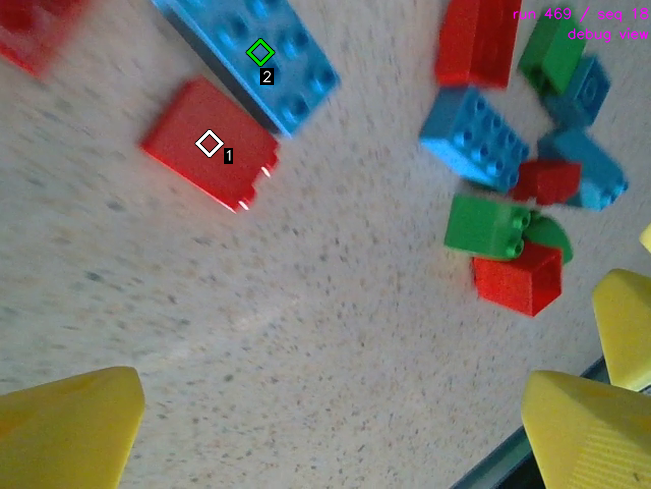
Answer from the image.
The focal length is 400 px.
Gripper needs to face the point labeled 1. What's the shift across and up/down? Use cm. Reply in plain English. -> Roughly 4.3 centimetres to the left and 4.2 centimetres up.
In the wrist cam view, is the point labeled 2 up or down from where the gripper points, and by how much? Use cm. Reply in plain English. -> The point labeled 2 is 7.0 centimetres up.
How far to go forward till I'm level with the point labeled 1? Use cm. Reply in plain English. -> 6.9 centimetres in the pointing direction.
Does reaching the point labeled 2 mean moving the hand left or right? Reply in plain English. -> Going by the photo, left.
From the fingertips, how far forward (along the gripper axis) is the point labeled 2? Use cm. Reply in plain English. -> Approximately 8.1 centimetres.
